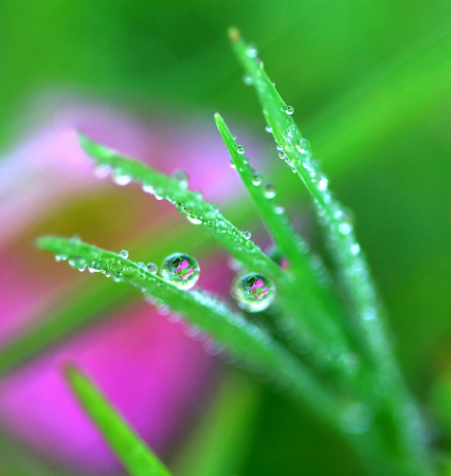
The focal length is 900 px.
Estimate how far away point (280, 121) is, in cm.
4.2
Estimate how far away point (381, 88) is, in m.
0.061
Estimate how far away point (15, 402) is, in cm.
6.1
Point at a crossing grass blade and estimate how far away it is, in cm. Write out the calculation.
Position in the image: (209, 323)
Edge pixels: (48, 236), (340, 403)
Size in the image = √((340 - 48)² + (403 - 236)²) = 336 px
Physical size ≈ 1.7 cm
Depth = focal length × physical size / size in the image = 900 × 1.7 / 336 = 4.6 cm
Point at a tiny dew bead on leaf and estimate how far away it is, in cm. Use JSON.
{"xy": [254, 292], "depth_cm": 4.4}
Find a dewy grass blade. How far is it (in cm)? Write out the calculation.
Position in the image: (337, 241)
Edge pixels: (235, 29), (419, 463)
Size in the image = √((419 - 235)² + (463 - 29)²) = 471 px
Physical size ≈ 2.4 cm
Depth = focal length × physical size / size in the image = 900 × 2.4 / 471 = 4.6 cm
